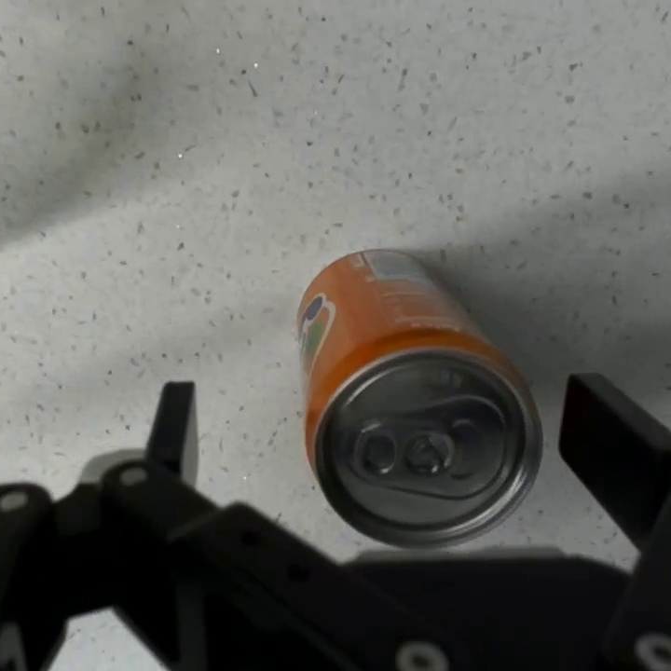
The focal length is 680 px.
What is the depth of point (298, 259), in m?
0.257
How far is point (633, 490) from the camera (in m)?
0.131
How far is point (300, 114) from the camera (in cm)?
24.1
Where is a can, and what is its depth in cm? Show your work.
Pixel: (421, 420)
Edge pixels: (316, 479), (481, 334)
Size in the image = √((481 − 316)² + (479 − 334)²) = 220 px
Physical size ≈ 5.6 cm
Depth = focal length × physical size / size in the image = 680 × 5.6 / 220 = 17.3 cm
